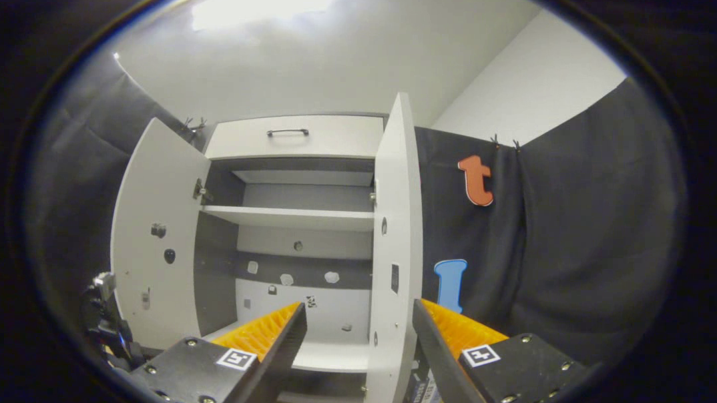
<question>quick check: point (515, 139) or point (433, 333) closer to cam? Reply in plain English.</question>
<answer>Out of point (515, 139) and point (433, 333), closest to the camera is point (433, 333).</answer>
<question>How much distance separates the camera from point (511, 297)? In inches, please. Reply in plain English.</question>
<answer>The depth of point (511, 297) is 30.0 inches.</answer>
<question>dist point (511, 297) to point (363, 163)? In inches, please. Reply in plain English.</question>
<answer>A straight line from point (511, 297) to point (363, 163) would be 39.6 inches long.</answer>
